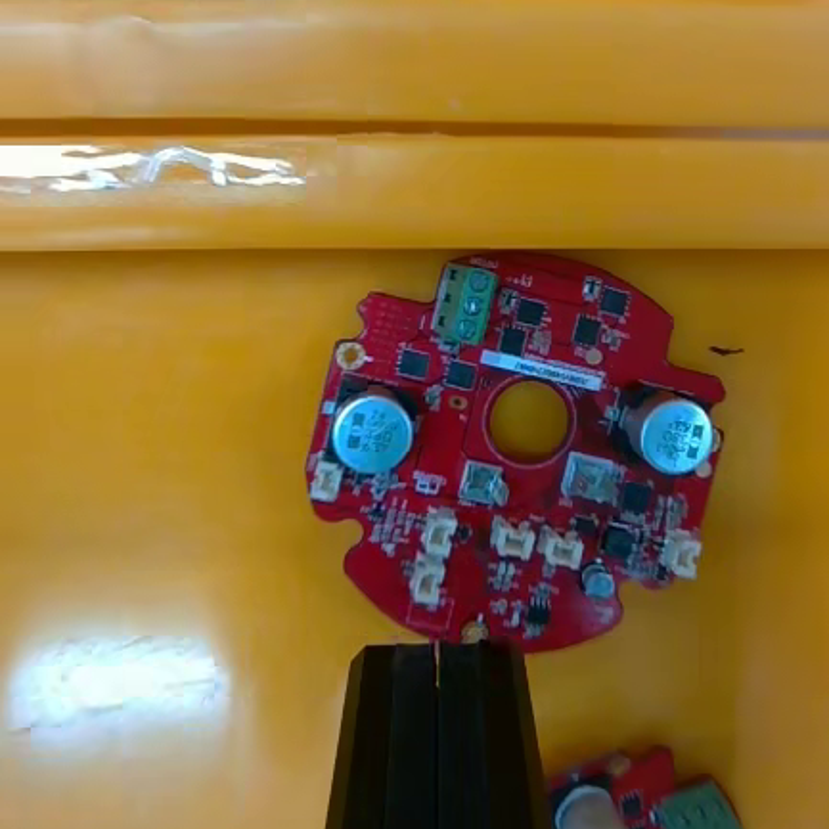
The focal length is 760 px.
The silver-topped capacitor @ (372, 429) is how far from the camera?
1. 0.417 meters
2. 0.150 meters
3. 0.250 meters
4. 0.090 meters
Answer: 2
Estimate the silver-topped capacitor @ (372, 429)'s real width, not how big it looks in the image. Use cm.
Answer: 1.7 centimeters
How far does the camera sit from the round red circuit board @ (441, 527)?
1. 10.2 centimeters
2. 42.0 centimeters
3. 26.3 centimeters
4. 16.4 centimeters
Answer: 4
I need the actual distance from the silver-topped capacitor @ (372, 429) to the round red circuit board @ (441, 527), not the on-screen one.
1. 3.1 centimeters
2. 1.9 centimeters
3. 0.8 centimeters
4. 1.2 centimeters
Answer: 1
